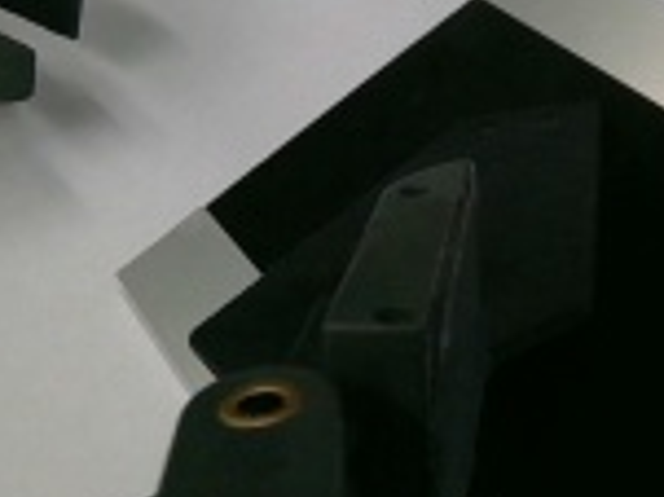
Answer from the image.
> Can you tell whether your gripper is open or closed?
No, it's not clear from this view.
> Compute the depth of the spot at column 617, row 283 in camera coordinates.
Looks like 21.0 centimeters.
> How far is the point at column 551, row 301 away from the point at column 485, row 50?
It comes to 8.8 centimeters.
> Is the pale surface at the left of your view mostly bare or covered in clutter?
The pale surface on the left is mostly bare.
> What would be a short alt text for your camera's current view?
Blurry close-up of dark parts over a pale surface
> In this photo, does the point at column 270, row 310 lie less than 10 centimeters from the point the shot was taken from? (Y/N)
N
